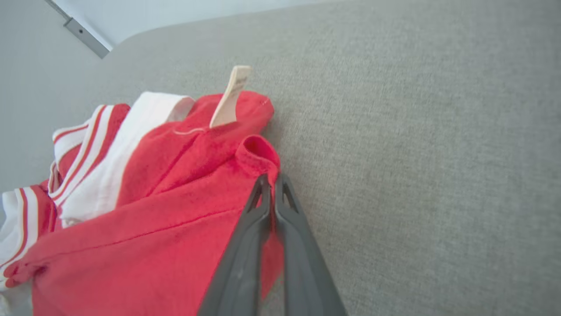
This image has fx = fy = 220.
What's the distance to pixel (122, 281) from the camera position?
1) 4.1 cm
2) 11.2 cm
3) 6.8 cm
2
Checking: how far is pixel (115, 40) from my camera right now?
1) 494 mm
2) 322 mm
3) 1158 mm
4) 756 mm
4
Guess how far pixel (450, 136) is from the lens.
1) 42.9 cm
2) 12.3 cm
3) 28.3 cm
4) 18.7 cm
2
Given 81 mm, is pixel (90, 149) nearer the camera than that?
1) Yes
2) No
2
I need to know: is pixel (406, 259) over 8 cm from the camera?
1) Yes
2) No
1
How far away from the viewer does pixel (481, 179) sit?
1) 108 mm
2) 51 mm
1
